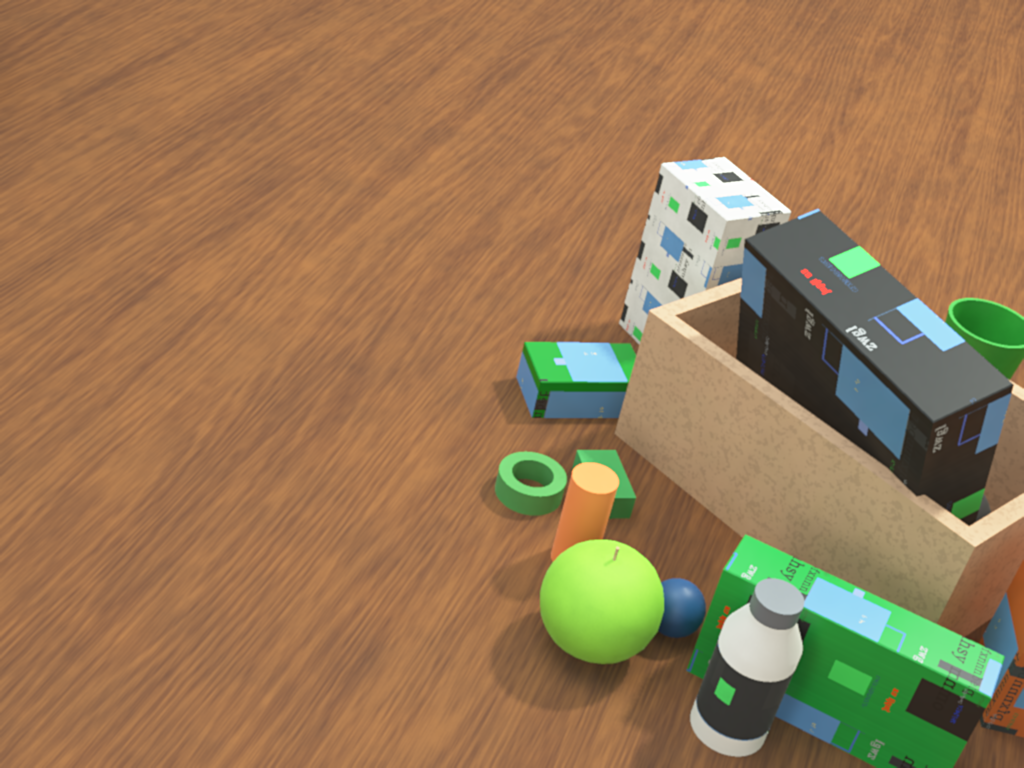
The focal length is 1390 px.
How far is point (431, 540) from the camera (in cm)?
98.5
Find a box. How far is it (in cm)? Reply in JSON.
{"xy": [870, 360], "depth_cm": 91.4}
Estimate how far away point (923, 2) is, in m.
2.201
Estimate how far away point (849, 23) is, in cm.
205.5
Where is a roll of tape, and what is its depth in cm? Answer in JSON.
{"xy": [525, 494], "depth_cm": 101.5}
